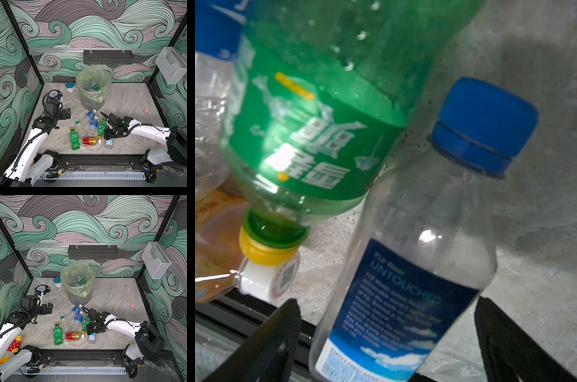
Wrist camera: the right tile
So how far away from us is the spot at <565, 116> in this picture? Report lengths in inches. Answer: 3.7 inches.
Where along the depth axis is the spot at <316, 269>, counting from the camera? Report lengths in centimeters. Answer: 16.0 centimeters.
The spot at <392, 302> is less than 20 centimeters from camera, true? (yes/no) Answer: Yes.
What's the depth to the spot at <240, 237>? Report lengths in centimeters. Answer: 10.7 centimeters.
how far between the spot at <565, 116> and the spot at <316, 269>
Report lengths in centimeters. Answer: 16.8 centimeters.
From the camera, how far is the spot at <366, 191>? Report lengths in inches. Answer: 3.5 inches.
